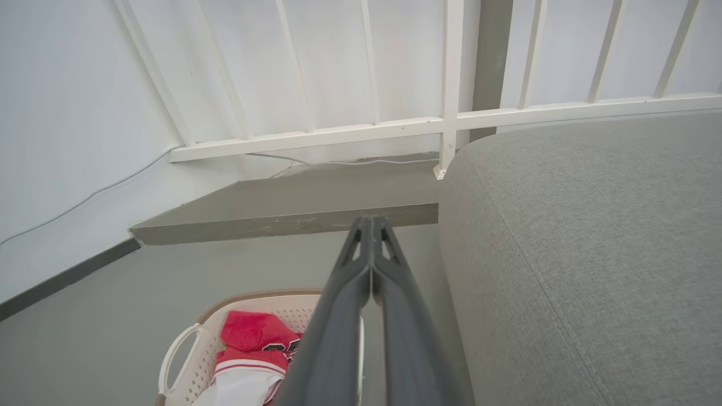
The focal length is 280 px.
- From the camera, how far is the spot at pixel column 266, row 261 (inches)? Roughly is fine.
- About 30 inches.
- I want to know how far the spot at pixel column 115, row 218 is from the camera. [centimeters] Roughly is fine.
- About 82 centimeters.
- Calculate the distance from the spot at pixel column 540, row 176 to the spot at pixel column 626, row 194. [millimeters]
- About 85 millimeters.
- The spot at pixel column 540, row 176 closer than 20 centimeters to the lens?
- No.
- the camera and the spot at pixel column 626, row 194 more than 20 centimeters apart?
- Yes.
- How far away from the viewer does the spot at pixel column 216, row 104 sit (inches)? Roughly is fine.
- About 35 inches.
